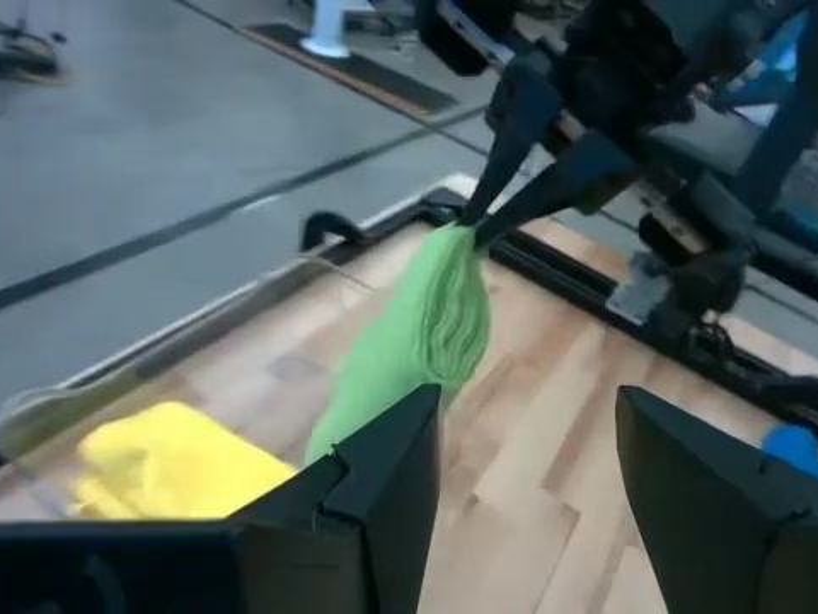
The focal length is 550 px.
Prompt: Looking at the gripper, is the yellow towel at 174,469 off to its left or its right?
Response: Left

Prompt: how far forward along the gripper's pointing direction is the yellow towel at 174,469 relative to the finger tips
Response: 20.5 centimeters

